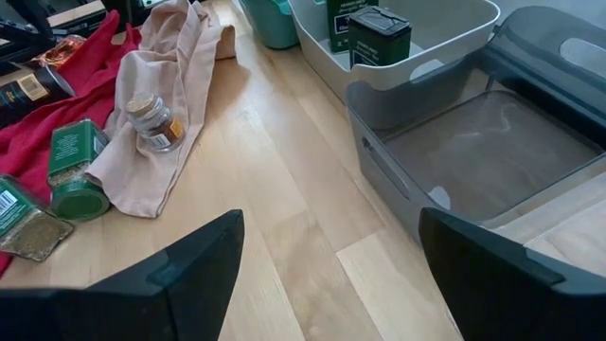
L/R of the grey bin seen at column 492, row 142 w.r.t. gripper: Right.
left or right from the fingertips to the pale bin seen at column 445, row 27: Right.
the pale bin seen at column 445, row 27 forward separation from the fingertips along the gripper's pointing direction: 0.267 m.
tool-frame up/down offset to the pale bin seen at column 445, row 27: Up: 0.083 m.
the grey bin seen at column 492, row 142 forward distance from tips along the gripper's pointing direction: 0.177 m.
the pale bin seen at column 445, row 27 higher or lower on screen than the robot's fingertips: Higher.
